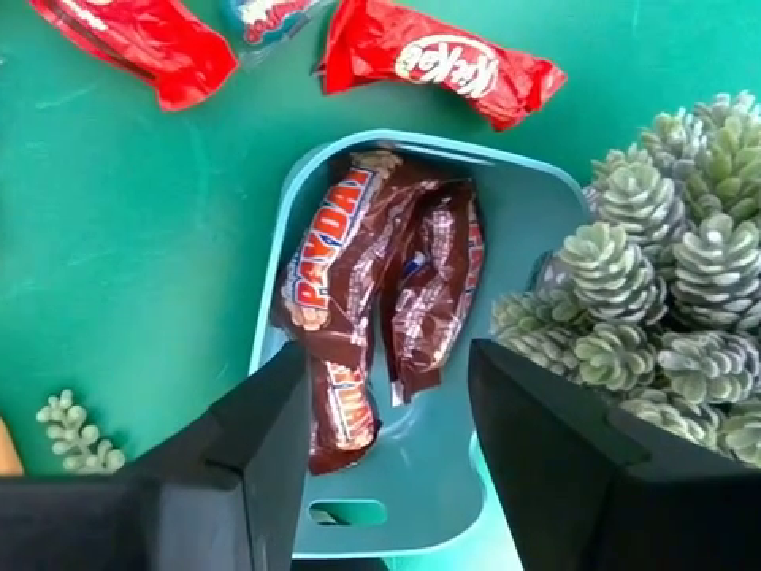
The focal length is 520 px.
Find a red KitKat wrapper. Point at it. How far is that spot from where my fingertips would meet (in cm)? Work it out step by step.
Where the fingertips would meet: at (388, 370), depth ≈ 10.9 cm
Red KitKat wrapper: at (390, 45), depth ≈ 17.0 cm
Ahead = object depth - fingertip depth = 17.0 - 10.9 = 6.1 cm
Right of the fingertips ≈ 0.7 cm
Down from the fingertips ≈ -9.7 cm
Distance = sqrt(ahead^2 + right^2 + down^2) = sqrt(6.1^2 + 0.7^2 + (-9.7)^2) = 11.5 cm
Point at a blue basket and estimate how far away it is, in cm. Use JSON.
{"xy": [414, 478], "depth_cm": 23.0}
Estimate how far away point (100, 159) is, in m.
0.181
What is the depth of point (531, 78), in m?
0.183
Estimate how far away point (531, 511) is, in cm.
7.8
